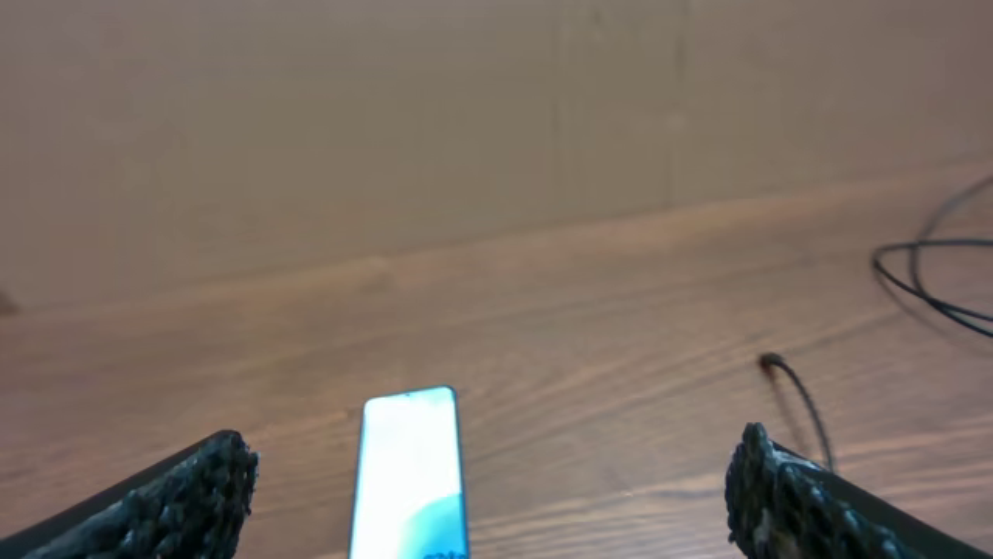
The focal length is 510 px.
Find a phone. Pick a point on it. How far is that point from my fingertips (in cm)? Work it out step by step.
Where the fingertips would meet: at (492, 459), depth: about 9.5 cm
Phone: at (408, 517), depth: about 32.7 cm
Forward = object depth - fingertip depth = 32.7 - 9.5 = 23.2 cm
Right of the fingertips: about -5.7 cm
Down from the fingertips: about 12.1 cm
Straight-line distance = sqrt(forward^2 + right^2 + down^2) = sqrt(23.2^2 + (-5.7)^2 + 12.1^2) = 26.8 cm
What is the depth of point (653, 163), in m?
0.631
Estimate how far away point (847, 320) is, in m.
0.451
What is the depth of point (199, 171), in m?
0.553
